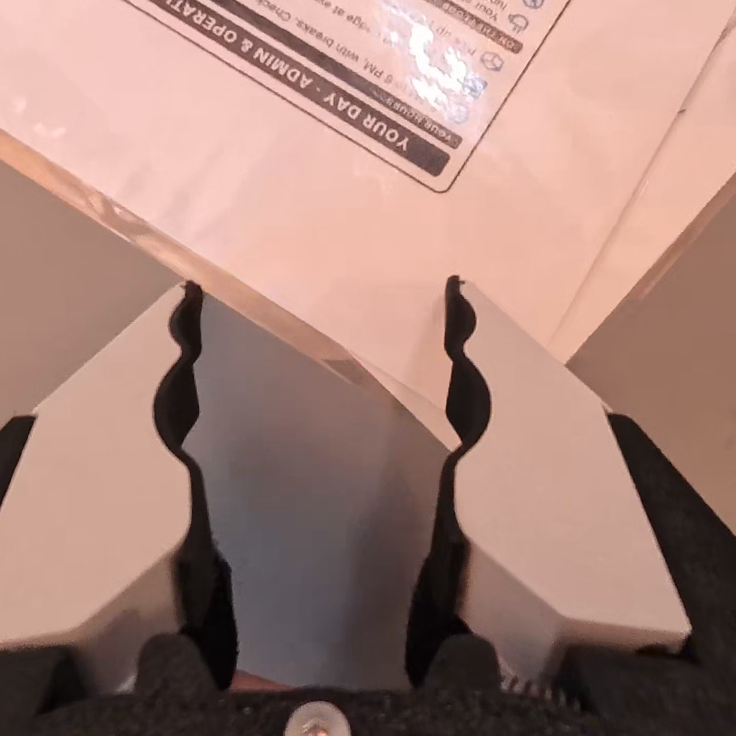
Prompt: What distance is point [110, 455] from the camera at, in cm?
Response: 8.2 centimetres

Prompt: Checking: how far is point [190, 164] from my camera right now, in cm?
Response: 15.6 centimetres

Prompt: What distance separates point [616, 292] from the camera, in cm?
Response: 16.7 centimetres

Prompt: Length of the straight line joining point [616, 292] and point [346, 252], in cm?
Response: 7.7 centimetres

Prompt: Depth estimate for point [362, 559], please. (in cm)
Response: 14.8 centimetres

